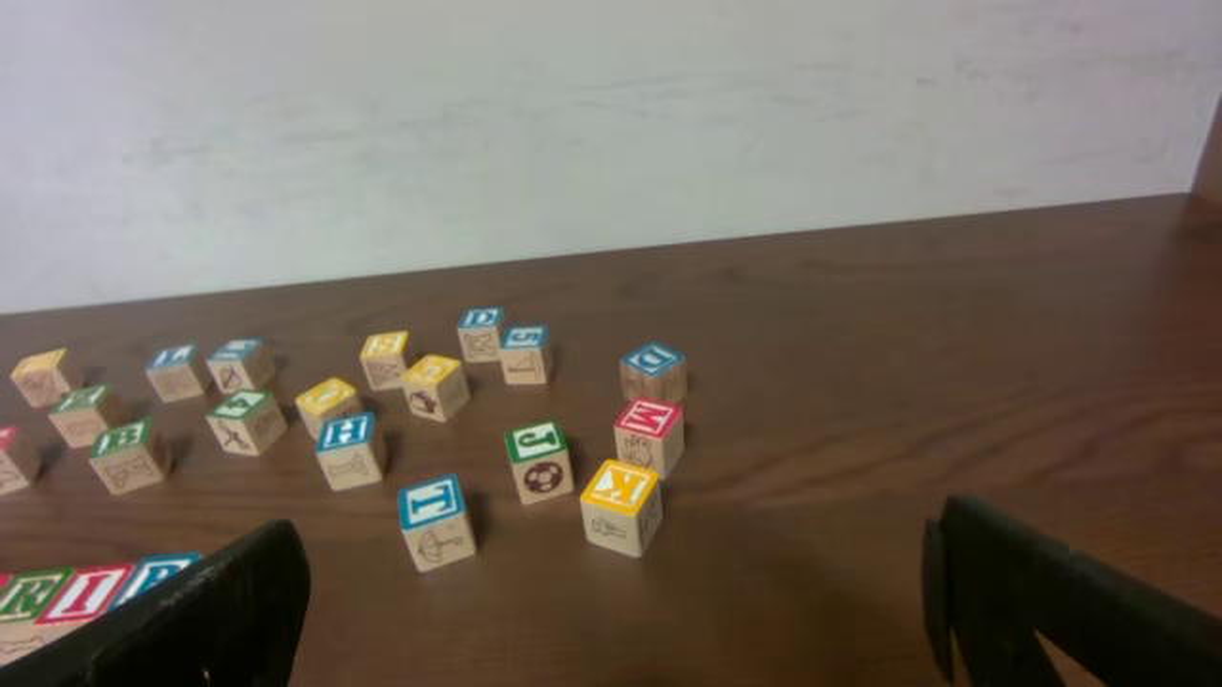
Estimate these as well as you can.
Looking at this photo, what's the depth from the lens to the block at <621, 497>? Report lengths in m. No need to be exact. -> The depth is 0.29 m.
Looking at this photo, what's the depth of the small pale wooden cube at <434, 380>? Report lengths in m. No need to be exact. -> The depth is 0.40 m.
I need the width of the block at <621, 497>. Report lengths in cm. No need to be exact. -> The block at <621, 497>: about 4 cm.
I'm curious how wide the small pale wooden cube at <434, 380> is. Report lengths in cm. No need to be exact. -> About 4 cm across.
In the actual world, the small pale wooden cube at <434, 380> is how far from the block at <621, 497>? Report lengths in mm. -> Around 163 mm.
